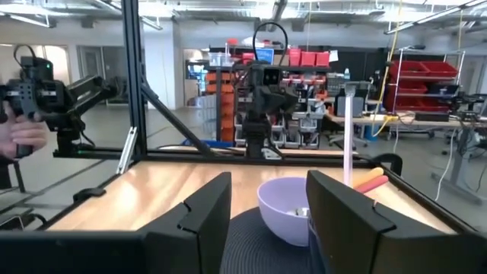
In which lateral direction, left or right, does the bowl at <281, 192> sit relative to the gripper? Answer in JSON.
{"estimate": "right"}
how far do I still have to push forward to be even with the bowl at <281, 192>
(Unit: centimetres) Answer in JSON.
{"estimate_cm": 30.3}
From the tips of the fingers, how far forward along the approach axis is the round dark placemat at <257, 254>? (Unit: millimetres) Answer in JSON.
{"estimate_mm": 190}
